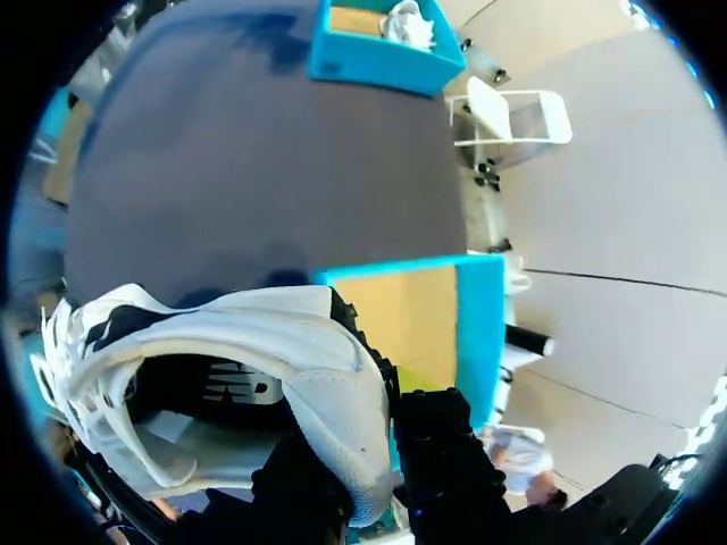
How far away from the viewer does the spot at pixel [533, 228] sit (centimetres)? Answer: Around 130.2 cm.
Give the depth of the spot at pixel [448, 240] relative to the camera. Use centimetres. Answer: That's 49.4 cm.
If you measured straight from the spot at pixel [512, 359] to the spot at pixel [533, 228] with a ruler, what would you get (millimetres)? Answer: Best guess: 875 mm.
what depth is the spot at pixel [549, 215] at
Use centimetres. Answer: Around 115.5 cm.
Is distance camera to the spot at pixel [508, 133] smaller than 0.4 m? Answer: Nope.
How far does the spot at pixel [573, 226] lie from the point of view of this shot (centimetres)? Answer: About 101.3 cm.
